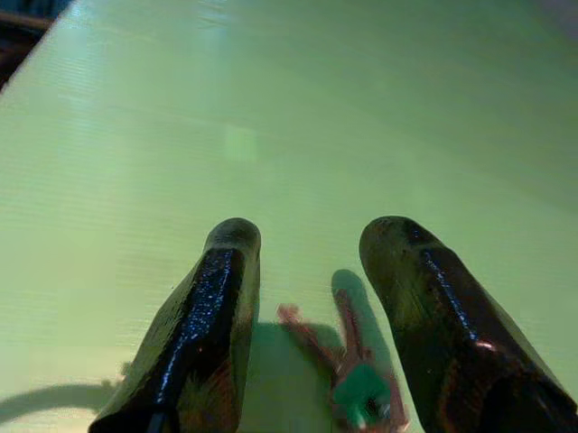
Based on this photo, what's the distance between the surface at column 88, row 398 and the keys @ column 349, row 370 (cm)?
7.5 cm

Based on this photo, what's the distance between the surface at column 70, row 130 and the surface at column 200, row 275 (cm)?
12.8 cm

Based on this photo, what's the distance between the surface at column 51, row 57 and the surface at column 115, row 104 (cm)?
4.7 cm

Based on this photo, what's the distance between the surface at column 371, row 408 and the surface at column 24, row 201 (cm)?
13.5 cm

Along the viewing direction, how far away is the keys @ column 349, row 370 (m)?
0.114 m

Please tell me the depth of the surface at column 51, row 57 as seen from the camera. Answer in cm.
18.6 cm

